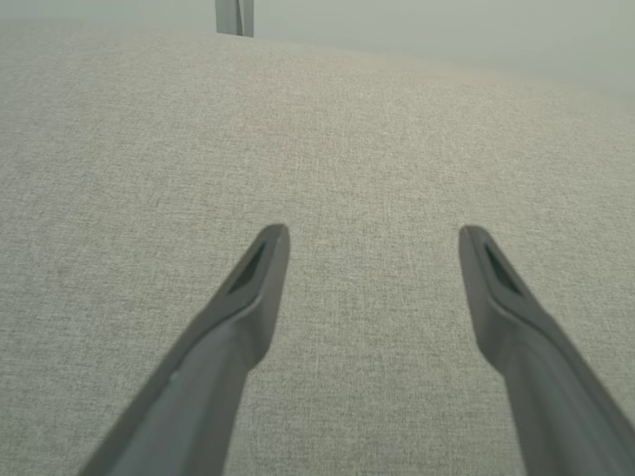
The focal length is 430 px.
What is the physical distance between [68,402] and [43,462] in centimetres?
2.3

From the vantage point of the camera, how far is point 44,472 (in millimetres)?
177

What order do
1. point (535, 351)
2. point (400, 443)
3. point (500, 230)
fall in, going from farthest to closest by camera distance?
point (500, 230) > point (400, 443) > point (535, 351)

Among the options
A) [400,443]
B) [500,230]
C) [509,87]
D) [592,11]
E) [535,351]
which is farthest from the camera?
[592,11]

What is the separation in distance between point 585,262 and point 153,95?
314mm

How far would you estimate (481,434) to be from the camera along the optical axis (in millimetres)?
186

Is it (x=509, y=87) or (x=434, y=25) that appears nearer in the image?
(x=509, y=87)

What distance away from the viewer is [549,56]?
28.26 inches

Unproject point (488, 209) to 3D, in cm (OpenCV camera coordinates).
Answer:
(10.7, -1.7, 25.5)

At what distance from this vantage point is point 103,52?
1.238 ft

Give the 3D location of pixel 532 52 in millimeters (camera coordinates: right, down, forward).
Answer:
(390, -337, 716)

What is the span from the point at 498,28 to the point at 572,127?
17.93 inches

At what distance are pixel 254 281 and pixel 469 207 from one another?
0.661ft

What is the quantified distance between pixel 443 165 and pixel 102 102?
0.798ft

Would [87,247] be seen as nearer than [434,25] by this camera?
Yes

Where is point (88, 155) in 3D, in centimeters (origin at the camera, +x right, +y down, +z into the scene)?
(-13.8, -5.0, 26.4)

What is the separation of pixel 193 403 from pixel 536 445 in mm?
53

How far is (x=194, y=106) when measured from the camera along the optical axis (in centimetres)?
31.0

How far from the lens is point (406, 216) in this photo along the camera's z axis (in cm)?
24.6

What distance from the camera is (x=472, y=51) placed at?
72.4 centimetres

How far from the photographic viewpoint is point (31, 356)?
0.628ft

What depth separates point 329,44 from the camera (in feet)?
2.43
